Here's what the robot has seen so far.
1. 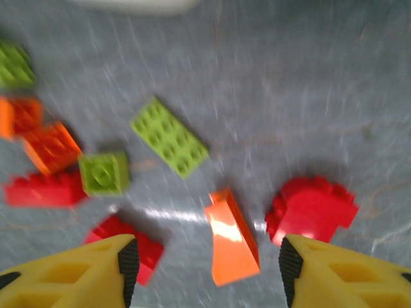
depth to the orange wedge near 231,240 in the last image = 19.1 centimetres
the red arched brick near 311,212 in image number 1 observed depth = 17.8 centimetres
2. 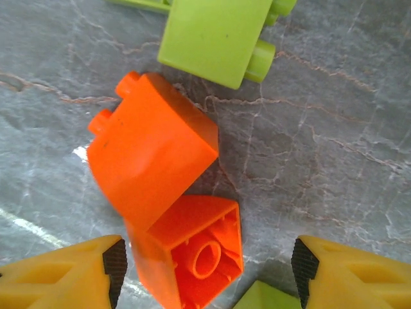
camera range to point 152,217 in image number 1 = 23.2 centimetres
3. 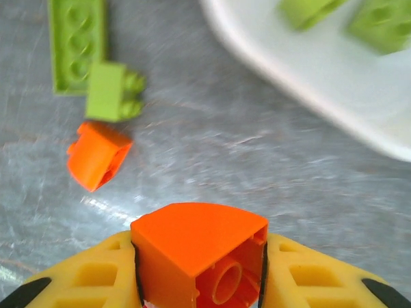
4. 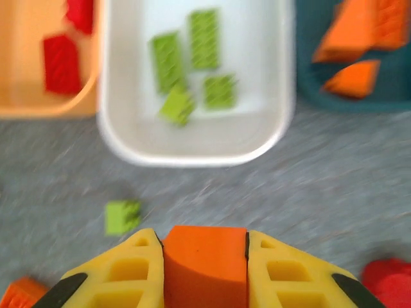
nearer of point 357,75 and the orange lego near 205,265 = the orange lego near 205,265
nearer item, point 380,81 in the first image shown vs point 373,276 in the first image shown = point 373,276 in the first image shown
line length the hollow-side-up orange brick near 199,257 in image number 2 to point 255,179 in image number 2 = 3.5 centimetres
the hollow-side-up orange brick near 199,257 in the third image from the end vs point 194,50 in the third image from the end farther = the hollow-side-up orange brick near 199,257 in the third image from the end
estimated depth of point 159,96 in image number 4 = 27.9 centimetres
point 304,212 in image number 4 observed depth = 25.5 centimetres
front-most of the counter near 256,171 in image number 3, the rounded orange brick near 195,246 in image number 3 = the rounded orange brick
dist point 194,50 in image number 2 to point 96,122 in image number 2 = 4.4 centimetres
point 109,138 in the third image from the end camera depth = 7.4 centimetres
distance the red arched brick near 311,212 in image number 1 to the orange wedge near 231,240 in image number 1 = 6.3 centimetres
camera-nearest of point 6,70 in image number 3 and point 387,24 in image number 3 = point 387,24 in image number 3
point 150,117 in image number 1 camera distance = 20.4 centimetres
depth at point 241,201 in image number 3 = 19.1 centimetres
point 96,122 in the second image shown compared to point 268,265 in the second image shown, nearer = point 96,122 in the second image shown
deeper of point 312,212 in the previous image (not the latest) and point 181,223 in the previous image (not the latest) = point 312,212 in the previous image (not the latest)
